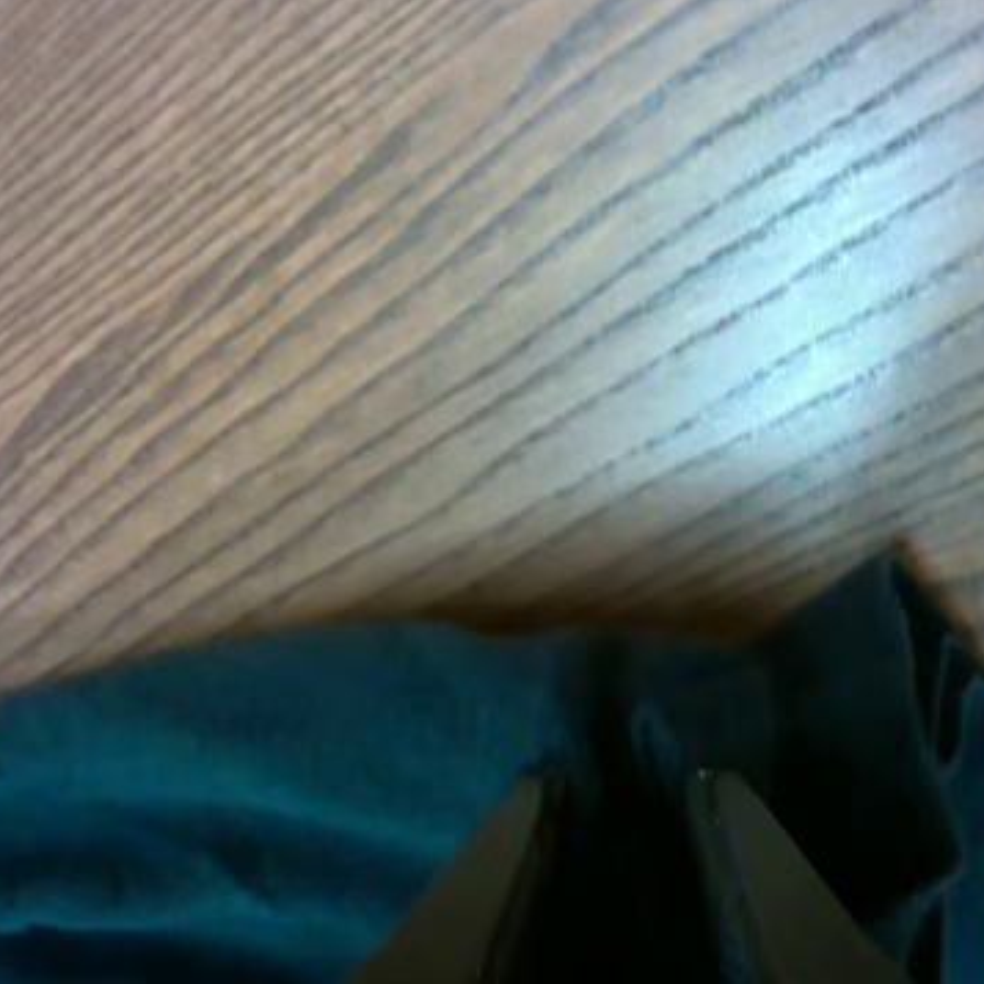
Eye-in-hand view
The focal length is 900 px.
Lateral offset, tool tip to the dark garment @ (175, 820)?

11.6 cm left

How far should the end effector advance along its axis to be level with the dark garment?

Roughly 9.9 cm

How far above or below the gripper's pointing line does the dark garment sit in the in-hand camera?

10.3 cm down

